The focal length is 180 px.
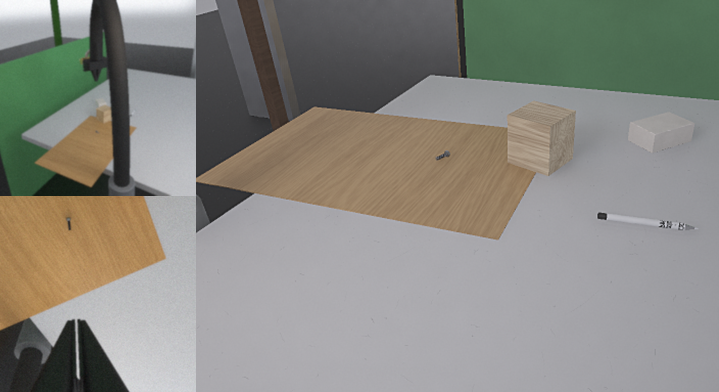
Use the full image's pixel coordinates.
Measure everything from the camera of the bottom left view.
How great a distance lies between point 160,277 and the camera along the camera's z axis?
0.39 meters

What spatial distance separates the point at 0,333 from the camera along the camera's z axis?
1.33 metres

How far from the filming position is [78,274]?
36.5 cm

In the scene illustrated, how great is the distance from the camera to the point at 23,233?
0.30m

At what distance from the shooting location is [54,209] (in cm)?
28.4

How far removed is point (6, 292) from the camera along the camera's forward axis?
37.4 centimetres

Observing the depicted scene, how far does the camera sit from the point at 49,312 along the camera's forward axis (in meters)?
0.42

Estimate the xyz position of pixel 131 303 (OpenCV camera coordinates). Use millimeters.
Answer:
(71, 19, 424)

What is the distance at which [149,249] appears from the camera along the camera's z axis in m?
0.35

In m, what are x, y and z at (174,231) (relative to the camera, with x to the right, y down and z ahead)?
(0.133, -0.112, 0.332)

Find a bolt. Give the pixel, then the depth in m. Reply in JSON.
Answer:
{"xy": [68, 221], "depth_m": 0.293}
